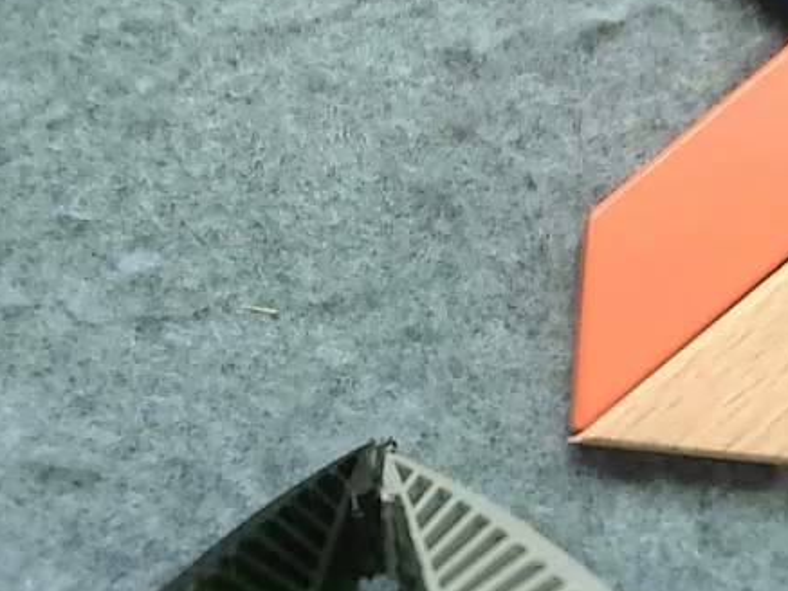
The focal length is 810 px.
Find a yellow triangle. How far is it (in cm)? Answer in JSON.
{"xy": [725, 399], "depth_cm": 12.3}
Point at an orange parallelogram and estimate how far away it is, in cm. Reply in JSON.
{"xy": [709, 218], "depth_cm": 12.5}
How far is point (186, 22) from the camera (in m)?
0.144
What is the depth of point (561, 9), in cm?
14.0
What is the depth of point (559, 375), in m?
0.134
